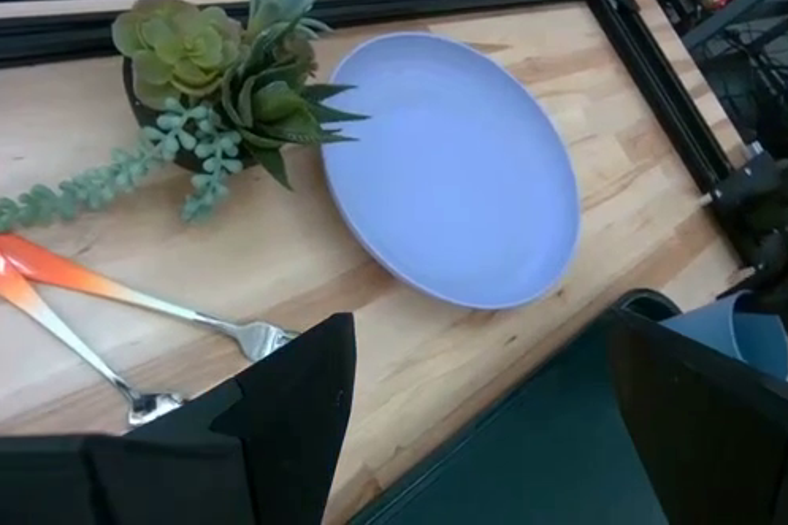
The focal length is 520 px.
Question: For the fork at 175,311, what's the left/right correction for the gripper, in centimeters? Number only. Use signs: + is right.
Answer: -16.5

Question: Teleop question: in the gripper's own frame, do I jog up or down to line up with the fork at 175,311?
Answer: down

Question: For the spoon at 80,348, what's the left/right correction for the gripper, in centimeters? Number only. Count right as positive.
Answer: -20.3

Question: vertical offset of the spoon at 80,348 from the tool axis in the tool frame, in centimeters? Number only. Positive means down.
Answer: 9.2

